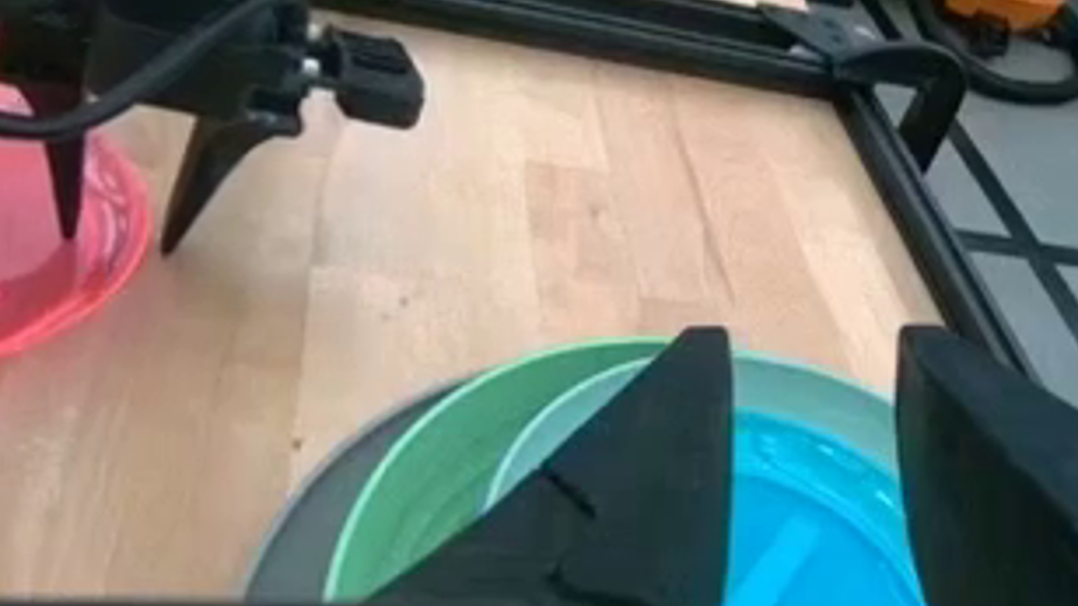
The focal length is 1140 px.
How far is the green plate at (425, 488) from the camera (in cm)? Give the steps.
Real span ≈ 2.6 cm
Edge pixels: (439, 406), (496, 468)
Span in the image = sqrt((496 - 439)^2 + (468 - 406)^2) = 84 px
Depth = focal length * real span / span in the image = 1140 * 2.6 / 84 = 35.3 cm
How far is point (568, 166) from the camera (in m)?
0.561
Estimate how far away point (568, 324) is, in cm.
46.9
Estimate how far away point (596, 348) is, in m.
0.407
